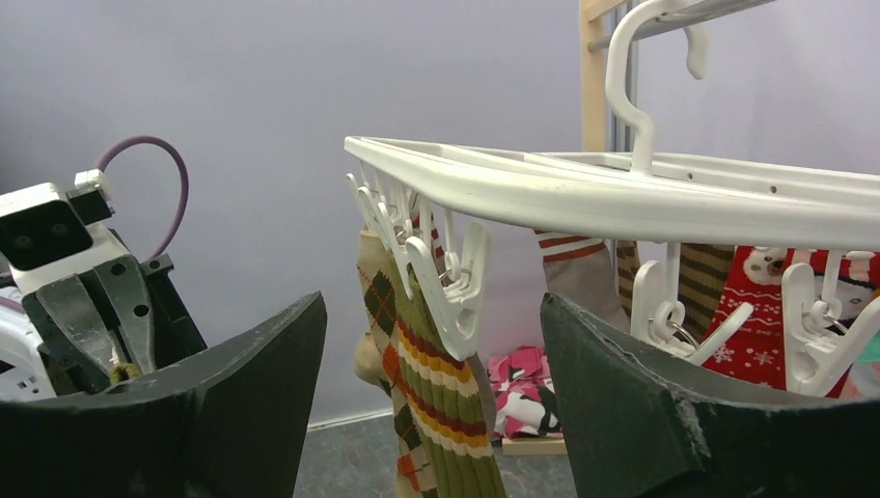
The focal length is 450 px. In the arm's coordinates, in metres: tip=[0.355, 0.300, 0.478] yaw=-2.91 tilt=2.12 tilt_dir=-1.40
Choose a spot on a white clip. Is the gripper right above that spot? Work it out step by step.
White clip: at (823, 352)
Going straight down, the gripper lands at: (433, 300)
Offset right in the image ~ 0.139 m
Offset up in the image ~ 0.004 m
Image right, in the arm's axes = (cos(yaw), sin(yaw)) = (cos(-2.91), sin(-2.91)) = (-0.973, -0.230)
Image up, in the arm's axes = (-sin(yaw), cos(yaw)) = (0.230, -0.973)
Move = offset right * image right + offset up * image up = 0.139 * (-0.973, -0.230) + 0.004 * (0.230, -0.973) = (-0.134, -0.036) m
Goal = tip + move = (0.355, 0.300) + (-0.134, -0.036) = (0.221, 0.264) m
Distance to move = sqrt((-0.134)**2 + (-0.036)**2) = 0.139 m
Lined up (within 0.02 m)? 0.139 >= 0.02, so no
